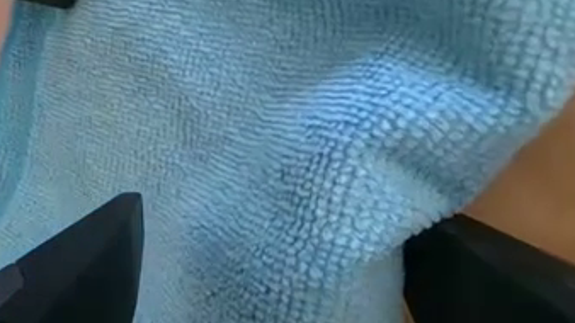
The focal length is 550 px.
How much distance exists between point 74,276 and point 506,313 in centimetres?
5.6

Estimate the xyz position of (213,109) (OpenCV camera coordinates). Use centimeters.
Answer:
(-1.5, -1.0, 10.9)

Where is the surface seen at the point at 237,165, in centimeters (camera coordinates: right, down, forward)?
(-1.0, 0.1, 10.3)

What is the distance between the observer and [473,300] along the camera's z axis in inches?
3.27

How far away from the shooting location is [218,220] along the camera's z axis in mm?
103

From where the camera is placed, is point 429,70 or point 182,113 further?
point 182,113

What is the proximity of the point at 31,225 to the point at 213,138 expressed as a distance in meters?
0.069

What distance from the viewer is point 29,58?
0.144 metres

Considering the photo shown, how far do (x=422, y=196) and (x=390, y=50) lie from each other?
0.023 m

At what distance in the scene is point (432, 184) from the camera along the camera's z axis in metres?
0.085

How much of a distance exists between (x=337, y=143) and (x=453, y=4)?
26mm

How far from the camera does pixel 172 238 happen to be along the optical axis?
0.113 meters

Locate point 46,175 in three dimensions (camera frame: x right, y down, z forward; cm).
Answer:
(-6.4, 0.4, 14.1)

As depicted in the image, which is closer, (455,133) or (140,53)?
(455,133)

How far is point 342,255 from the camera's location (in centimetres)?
8.6

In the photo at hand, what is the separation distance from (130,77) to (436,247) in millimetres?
73

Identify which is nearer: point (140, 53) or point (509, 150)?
point (509, 150)

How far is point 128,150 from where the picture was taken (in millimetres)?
122

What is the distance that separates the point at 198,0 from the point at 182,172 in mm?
35

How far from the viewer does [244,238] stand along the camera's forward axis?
9.7 cm

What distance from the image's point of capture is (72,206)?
0.135m
